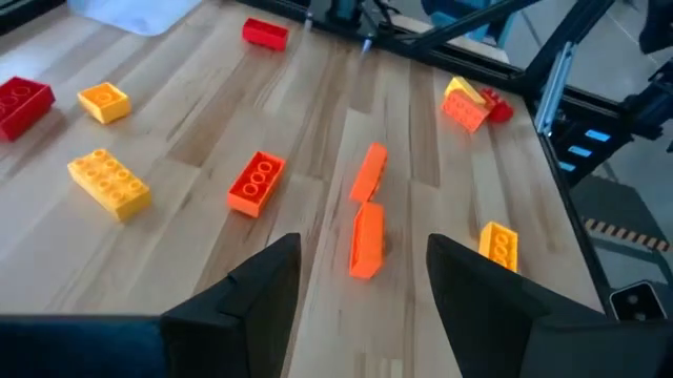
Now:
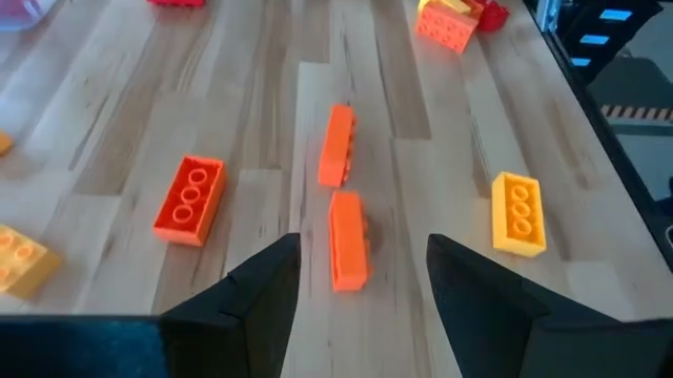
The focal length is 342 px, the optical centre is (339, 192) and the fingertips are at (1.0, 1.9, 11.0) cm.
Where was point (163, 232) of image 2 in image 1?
[234, 198]
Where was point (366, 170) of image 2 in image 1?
[387, 196]
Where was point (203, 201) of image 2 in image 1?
[266, 184]
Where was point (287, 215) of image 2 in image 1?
[323, 213]
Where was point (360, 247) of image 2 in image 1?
[377, 245]
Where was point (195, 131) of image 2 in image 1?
[263, 137]
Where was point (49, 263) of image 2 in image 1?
[145, 200]
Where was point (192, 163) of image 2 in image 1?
[262, 156]
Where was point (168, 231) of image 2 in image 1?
[238, 198]
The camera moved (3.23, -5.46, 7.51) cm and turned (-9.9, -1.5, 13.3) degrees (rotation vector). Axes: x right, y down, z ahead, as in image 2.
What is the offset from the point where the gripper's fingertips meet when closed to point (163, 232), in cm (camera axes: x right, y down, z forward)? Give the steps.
Same point in image 1: (234, 198)
Lens distortion: small
With the camera's turn undone = (234, 198) rotated by (9.9, 1.5, -13.3) degrees = (240, 162)
Disparity in x = 240 − 163 = 77 px
Pixels from centre = 240 − 339 = -99 px
Depth = (focal length × move right − pixels from centre × move ahead) ÷ disparity = (342 × 3.23 − (-99) × 7.51) ÷ 77 = (1104.66 − (-743.49)) ÷ 77 = 1848.15 ÷ 77 = 24.0 cm
Right of the camera = (x − centre x) × depth ÷ focal length = (163 − 339) × 24.0 ÷ 342 = -12.4 cm
Down from the camera = (y − centre y) × depth ÷ focal length = (232 − 192) × 24.0 ÷ 342 = 2.8 cm
From the fingertips = (right, down, depth) − fingertips = (-12.4, 2.8, 24.0) − (1.0, 1.9, 11.0) = (-13.4, 0.9, 13.0) cm
Between the fingers? no
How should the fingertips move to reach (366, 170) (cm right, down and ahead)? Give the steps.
Same point in image 1: (387, 196)
Lens distortion: small
With the camera's turn undone = (387, 196) rotated by (9.9, 1.5, -13.3) degrees = (390, 124)
Disparity in y = 124 − 170 = -46 px
Pixels from centre = 124 − 192 = -68 px
Depth = (focal length × move down − pixels from centre × move ahead) ÷ disparity = (342 × (-5.46) − (-68) × 7.51) ÷ (-46) = (-1867.32 − (-510.68)) ÷ (-46) = -1356.64 ÷ (-46) = 29.5 cm
Right of the camera = (x − centre x) × depth ÷ focal length = (366 − 339) × 29.5 ÷ 342 = 2.3 cm
Down from the camera = (y − centre y) × depth ÷ focal length = (170 − 192) × 29.5 ÷ 342 = -1.9 cm
From the fingertips = (right, down, depth) − fingertips = (2.3, -1.9, 29.5) − (1.0, 1.9, 11.0) = (1.3, -3.8, 18.5) cm
Between the fingers? no
